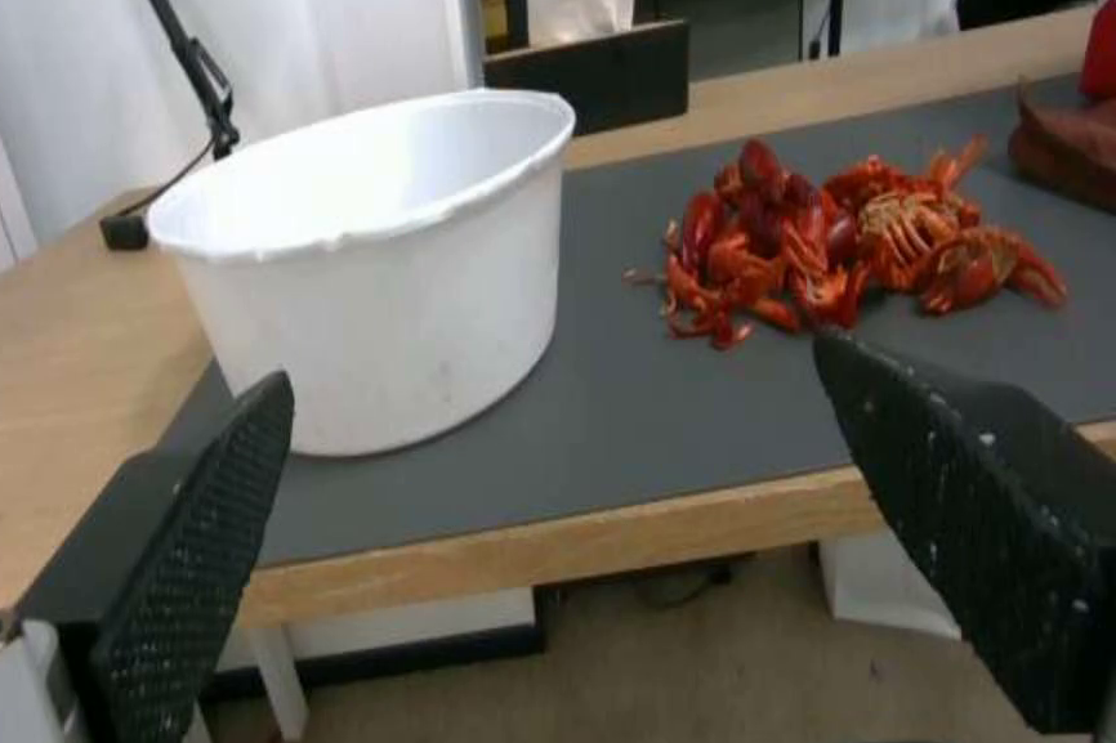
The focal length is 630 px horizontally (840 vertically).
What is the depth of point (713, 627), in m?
1.06
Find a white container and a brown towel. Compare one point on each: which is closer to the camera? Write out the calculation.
White container: at (366, 253), depth ≈ 24.5 cm
Brown towel: at (1062, 150), depth ≈ 41.2 cm
Depths: 24.5 < 41.2
Answer: white container
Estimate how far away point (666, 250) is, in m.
0.45
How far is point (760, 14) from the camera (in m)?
2.64
